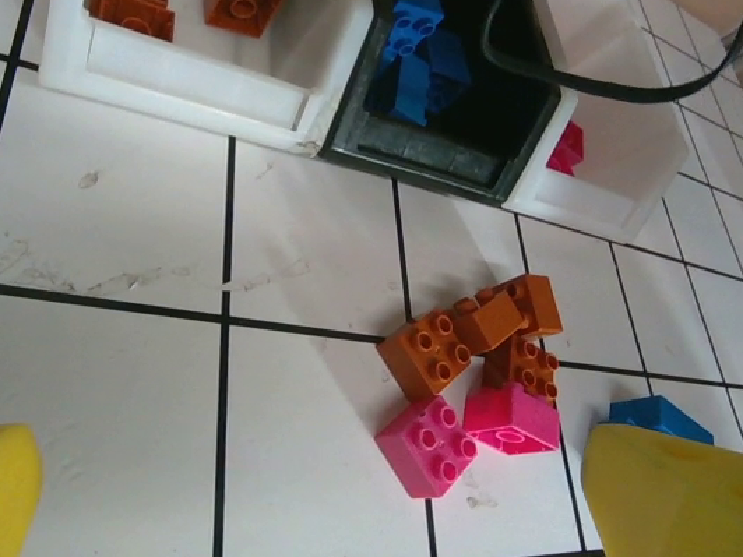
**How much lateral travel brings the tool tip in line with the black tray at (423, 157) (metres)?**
That's 0.059 metres right.

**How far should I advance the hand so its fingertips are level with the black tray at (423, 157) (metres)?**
About 0.205 metres.

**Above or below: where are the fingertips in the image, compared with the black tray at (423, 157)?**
The fingertips appear below the black tray at (423, 157) in the image.

